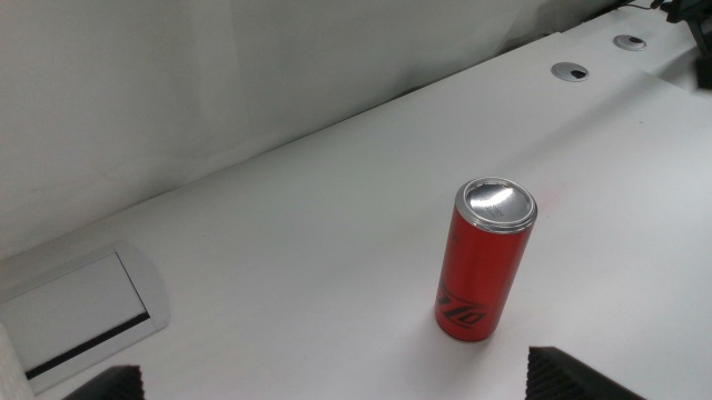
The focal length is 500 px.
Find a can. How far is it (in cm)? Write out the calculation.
Pixel: (486, 261)
Opposite edges: (446, 246), (515, 271)
Size in pixels = sqrt((515 - 446)^2 + (271 - 246)^2) = 73 px
Actual size ≈ 4.9 cm
Distance = focal length * actual size / size in pixels = 500 * 4.9 / 73 = 33.6 cm
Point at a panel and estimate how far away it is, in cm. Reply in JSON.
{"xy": [78, 306], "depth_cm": 44.8}
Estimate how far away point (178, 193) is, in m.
0.537
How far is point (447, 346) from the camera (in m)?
0.412
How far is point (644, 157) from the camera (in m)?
0.548
